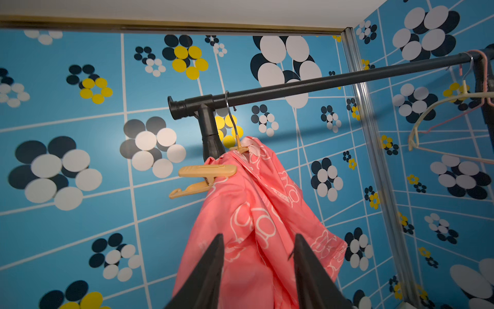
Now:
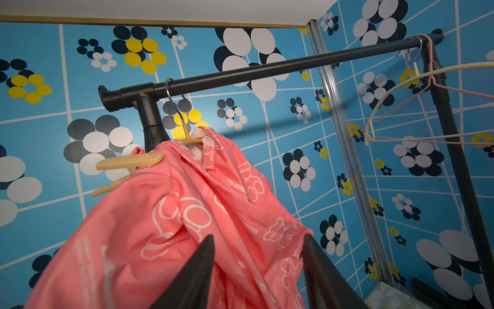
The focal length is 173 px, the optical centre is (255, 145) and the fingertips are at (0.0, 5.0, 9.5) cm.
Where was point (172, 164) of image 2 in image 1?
[244, 176]
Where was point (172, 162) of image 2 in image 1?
[244, 174]
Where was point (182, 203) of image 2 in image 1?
[254, 213]
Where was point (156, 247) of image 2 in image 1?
[229, 250]
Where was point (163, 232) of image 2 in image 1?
[237, 237]
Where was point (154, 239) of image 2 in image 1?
[231, 243]
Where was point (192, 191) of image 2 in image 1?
[261, 202]
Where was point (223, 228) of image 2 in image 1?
[281, 236]
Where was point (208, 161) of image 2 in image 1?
[255, 169]
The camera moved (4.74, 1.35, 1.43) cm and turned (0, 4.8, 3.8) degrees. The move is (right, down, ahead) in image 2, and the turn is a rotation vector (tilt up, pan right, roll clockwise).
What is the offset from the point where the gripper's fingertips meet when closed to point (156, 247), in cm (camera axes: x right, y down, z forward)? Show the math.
Match in image 1: (229, 250)
Lens distortion: small
Corrected for the turn = (229, 250) rotated by (0, -4.8, -3.8) degrees = (221, 254)
Parallax in x = 221 - 156 = 65 px
Pixels from centre = 221 - 255 = -34 px
Depth = (focal length × move right - pixels from centre × move ahead) / parallax = (173 × 4.74 - (-34) × 1.43) / 65 = (820.02 - (-48.62)) / 65 = 868.64 / 65 = 13.4 cm
Right of the camera ≈ -7.7 cm
Down from the camera ≈ 7.5 cm
From the fingertips = (right, down, depth) - fingertips = (-7.7, 7.5, 13.4) - (0.0, 5.0, 9.5) = (-7.7, 2.5, 3.9) cm
Is that point where the fingertips would close? no
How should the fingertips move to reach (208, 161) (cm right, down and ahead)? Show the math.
Match in image 1: (255, 169)
Lens distortion: small
Corrected for the turn = (255, 169) rotated by (0, -4.8, -3.8) degrees = (242, 170)
Parallax in x = 242 - 208 = 34 px
Pixels from centre = 242 - 255 = -13 px
Depth = (focal length × move right - pixels from centre × move ahead) / parallax = (173 × 4.74 - (-13) × 1.43) / 34 = (820.02 - (-18.59)) / 34 = 838.61 / 34 = 24.7 cm
Right of the camera ≈ -6.7 cm
Down from the camera ≈ 2.1 cm
From the fingertips = (right, down, depth) - fingertips = (-6.7, 2.1, 24.7) - (0.0, 5.0, 9.5) = (-6.7, -2.9, 15.2) cm
Is that point where the fingertips would close? no
